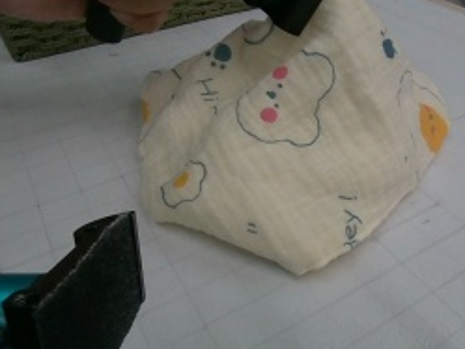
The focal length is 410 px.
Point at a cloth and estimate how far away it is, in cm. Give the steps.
Pixel: (290, 152)
Edges: (181, 225), (391, 38)
Size in pixels = √((391 - 181)² + (225 - 38)²) = 281 px
Real size ≈ 14.6 cm
Depth = focal length · real size / size in pixels = 410 · 14.6 / 281 = 21.3 cm
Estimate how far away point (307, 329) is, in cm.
17.1
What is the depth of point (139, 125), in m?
0.284
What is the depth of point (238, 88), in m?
0.217
